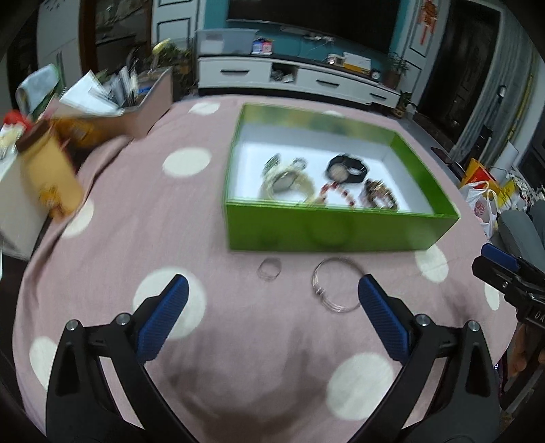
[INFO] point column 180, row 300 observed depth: 94 millimetres
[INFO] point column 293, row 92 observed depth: 1655 millimetres
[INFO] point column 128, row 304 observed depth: 150 millimetres
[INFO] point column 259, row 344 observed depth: 151 millimetres
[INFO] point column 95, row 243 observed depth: 178 millimetres
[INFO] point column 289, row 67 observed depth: 1508 millimetres
